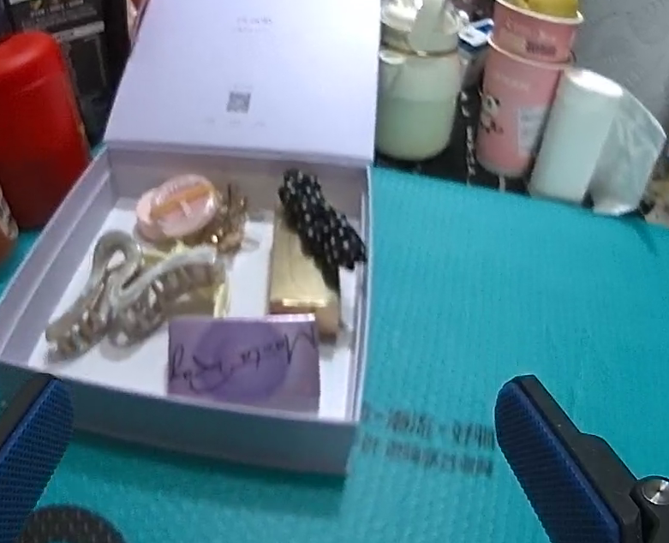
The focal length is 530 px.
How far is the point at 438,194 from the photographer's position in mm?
457

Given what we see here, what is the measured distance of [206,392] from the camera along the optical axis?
292mm

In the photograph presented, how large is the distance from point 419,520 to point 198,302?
20.5cm

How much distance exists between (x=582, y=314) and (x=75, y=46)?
492 millimetres

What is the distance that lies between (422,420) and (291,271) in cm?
12.5

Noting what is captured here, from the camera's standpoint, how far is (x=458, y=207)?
44.9 centimetres

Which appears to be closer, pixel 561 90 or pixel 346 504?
pixel 346 504

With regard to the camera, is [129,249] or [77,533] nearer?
[77,533]

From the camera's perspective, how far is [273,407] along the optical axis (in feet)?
0.966

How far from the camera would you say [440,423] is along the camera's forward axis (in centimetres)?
31.0

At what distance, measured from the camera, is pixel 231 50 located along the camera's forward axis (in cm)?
41.7

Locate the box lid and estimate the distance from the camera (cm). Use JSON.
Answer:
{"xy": [245, 68], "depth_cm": 41.3}

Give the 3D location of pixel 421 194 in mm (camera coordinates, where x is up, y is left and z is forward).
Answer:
(66, -77, 457)

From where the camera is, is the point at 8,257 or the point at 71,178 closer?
the point at 8,257

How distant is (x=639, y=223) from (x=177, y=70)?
450 millimetres

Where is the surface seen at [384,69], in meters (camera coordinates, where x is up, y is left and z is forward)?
(0.177, -0.046, 0.441)

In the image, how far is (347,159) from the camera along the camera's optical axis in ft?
1.300

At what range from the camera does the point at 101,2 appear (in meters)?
0.402
